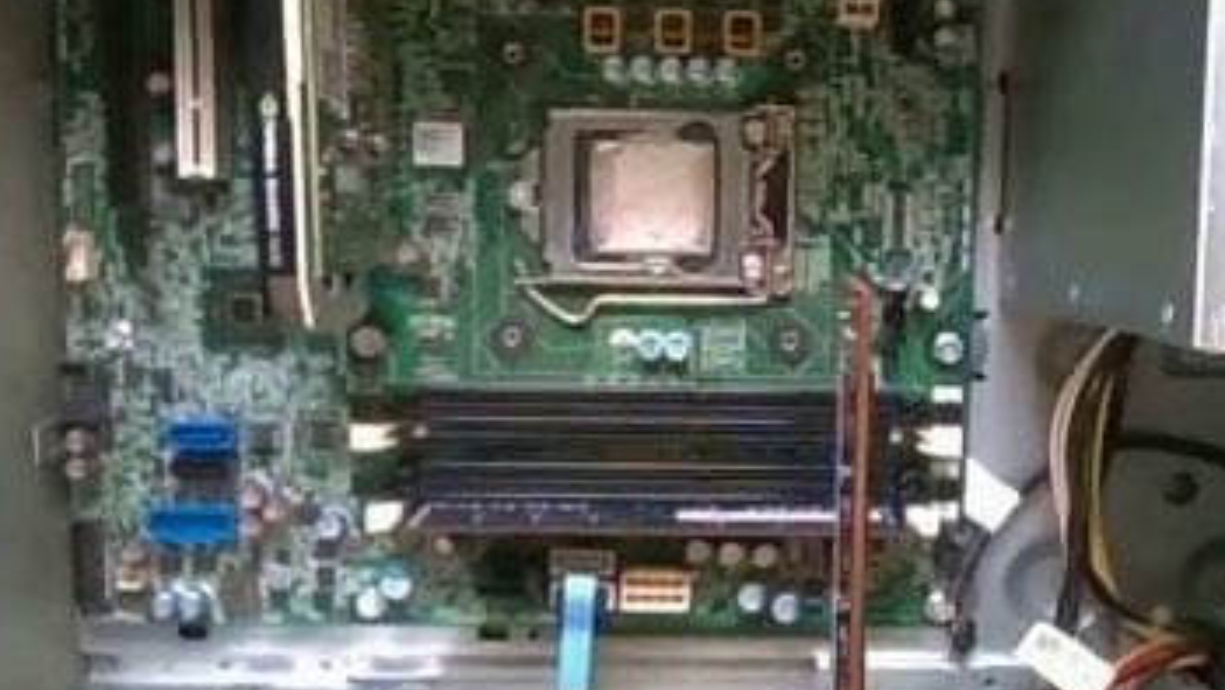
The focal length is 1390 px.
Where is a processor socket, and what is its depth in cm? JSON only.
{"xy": [642, 201], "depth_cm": 36.7}
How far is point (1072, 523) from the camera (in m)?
0.38
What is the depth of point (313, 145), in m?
0.30
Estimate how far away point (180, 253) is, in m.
0.37
